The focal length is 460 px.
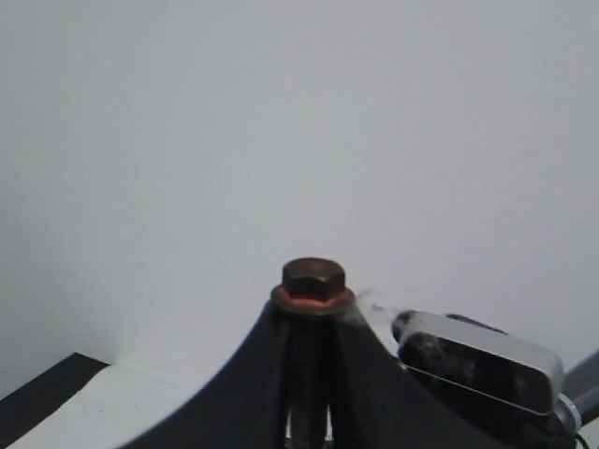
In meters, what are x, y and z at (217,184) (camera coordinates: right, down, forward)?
(-0.116, -0.028, 0.647)

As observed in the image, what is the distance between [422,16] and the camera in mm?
518

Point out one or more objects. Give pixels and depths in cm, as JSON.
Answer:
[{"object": "rusty reddish hex-head bolt", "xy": [314, 278], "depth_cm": 10.3}]

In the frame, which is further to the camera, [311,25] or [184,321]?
[184,321]

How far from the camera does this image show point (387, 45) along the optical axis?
538mm

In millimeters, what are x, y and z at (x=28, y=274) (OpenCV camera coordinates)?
(-450, 116, 773)

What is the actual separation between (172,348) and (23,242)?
0.978ft

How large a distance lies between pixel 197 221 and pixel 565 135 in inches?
18.96

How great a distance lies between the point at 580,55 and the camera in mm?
493

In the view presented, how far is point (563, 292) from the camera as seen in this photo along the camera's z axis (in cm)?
56.8

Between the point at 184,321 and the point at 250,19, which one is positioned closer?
the point at 250,19

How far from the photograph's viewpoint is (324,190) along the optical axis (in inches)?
24.01

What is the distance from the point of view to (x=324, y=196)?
612mm

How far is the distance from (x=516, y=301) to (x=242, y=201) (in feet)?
1.238

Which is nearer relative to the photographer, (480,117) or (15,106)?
(480,117)

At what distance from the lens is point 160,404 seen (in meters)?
0.715

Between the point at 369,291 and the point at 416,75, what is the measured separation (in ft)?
0.951

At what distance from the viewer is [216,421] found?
66 millimetres
